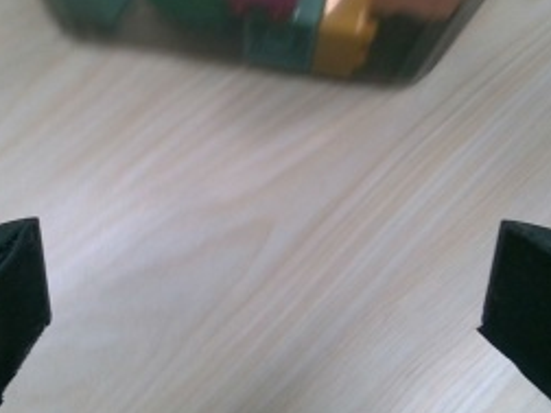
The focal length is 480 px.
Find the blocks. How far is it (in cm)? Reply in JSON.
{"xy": [346, 36], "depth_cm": 20.2}
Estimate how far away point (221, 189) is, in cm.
20.6
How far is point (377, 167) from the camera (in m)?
0.21
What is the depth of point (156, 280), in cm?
18.8
